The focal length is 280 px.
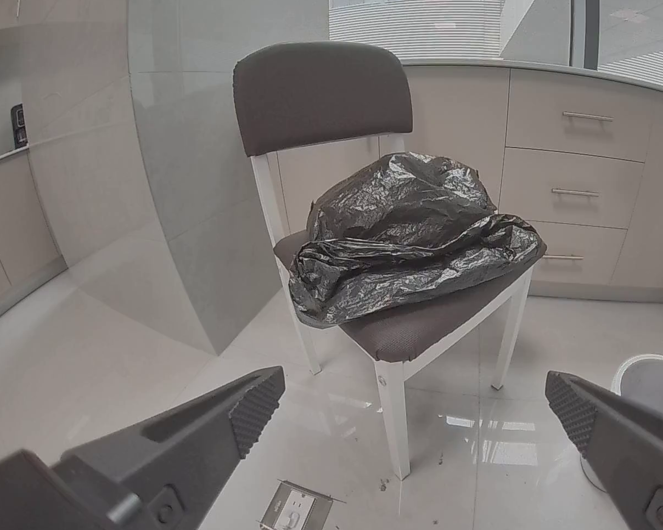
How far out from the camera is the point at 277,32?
33.63 inches

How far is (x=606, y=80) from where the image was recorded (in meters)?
0.414

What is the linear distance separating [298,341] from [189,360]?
36.9 centimetres

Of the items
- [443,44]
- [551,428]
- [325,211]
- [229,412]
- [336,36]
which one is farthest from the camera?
[336,36]

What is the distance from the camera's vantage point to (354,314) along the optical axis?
0.307 m

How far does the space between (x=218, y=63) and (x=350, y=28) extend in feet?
2.434

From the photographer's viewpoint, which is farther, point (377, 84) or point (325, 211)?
point (377, 84)

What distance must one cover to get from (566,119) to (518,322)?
56.4cm

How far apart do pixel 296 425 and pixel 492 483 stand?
465 millimetres

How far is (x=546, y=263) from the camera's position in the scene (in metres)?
0.758

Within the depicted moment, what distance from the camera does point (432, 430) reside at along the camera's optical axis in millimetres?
595

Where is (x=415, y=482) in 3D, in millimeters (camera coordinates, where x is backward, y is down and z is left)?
(-503, 461, -147)

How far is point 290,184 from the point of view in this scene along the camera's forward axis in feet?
3.323

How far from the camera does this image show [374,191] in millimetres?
401

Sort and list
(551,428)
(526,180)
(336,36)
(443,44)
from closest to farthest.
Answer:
1. (551,428)
2. (526,180)
3. (443,44)
4. (336,36)

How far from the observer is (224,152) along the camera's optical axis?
811mm

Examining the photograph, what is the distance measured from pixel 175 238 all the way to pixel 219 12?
0.634 meters

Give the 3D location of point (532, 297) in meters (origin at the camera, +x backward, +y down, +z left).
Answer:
(-0.896, 0.139, -0.741)

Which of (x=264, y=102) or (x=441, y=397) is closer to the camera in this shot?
(x=264, y=102)

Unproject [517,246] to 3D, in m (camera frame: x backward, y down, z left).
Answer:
(-0.326, -0.021, -0.246)

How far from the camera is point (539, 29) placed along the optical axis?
692 mm

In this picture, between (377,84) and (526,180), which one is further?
(526,180)

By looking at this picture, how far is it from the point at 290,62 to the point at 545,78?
63.7 cm
